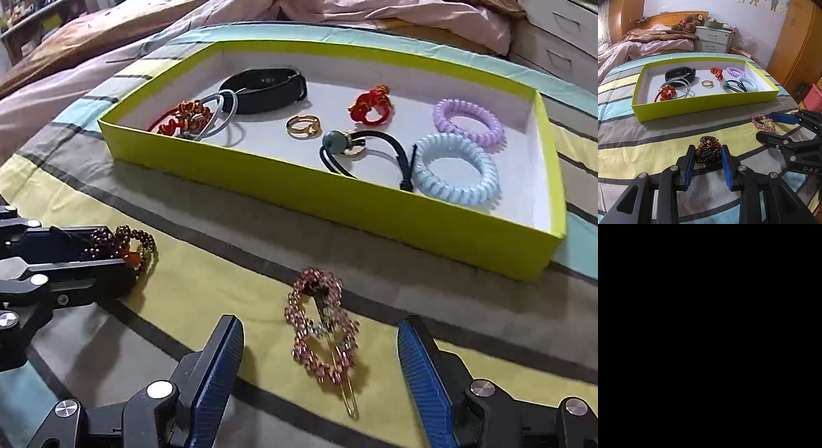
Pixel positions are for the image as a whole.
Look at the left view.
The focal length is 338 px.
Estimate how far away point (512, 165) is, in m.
0.181
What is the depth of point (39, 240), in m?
0.126
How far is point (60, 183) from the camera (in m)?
0.204
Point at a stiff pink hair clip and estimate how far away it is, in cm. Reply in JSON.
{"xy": [323, 337], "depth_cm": 12.7}
